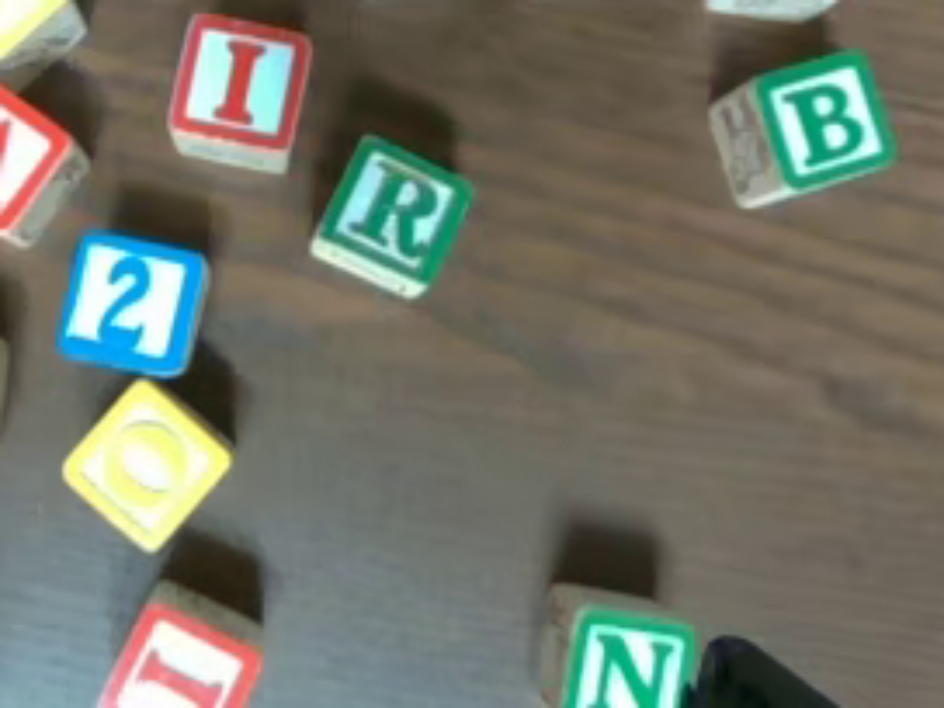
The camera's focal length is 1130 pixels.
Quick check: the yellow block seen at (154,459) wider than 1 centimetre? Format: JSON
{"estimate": true}

